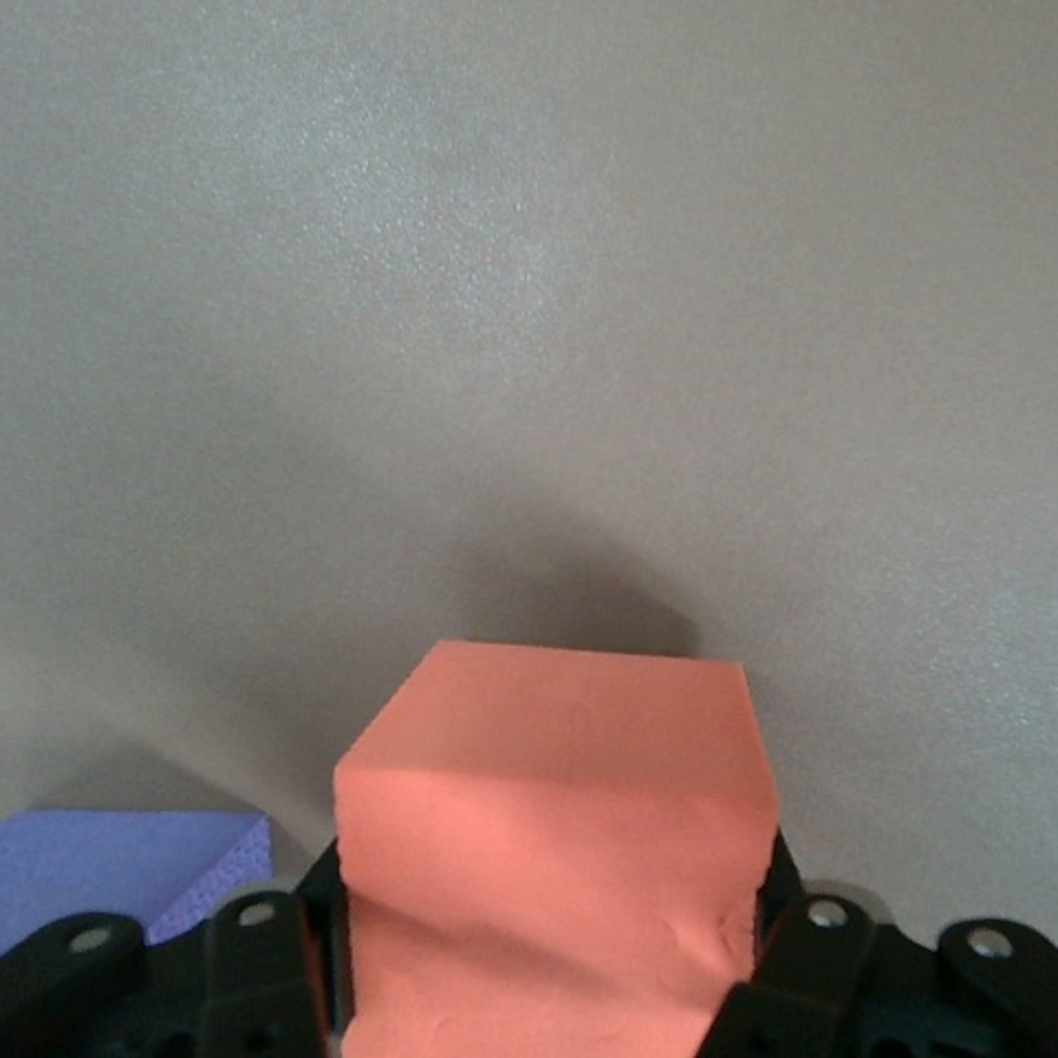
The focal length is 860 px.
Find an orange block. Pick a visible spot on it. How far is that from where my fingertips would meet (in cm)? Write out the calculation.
Where the fingertips would meet: at (566, 861), depth: about 16.4 cm
Orange block: at (556, 814), depth: about 11.8 cm
Forward = object depth - fingertip depth = 11.8 - 16.4 = -4.6 cm
Right of the fingertips: about 0.2 cm
Down from the fingertips: about -2.4 cm
Total distance = sqrt(forward^2 + right^2 + down^2) = sqrt((-4.6)^2 + 0.2^2 + (-2.4)^2) = 5.2 cm
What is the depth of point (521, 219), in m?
0.177
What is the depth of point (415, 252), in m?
0.178
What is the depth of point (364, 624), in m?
0.190
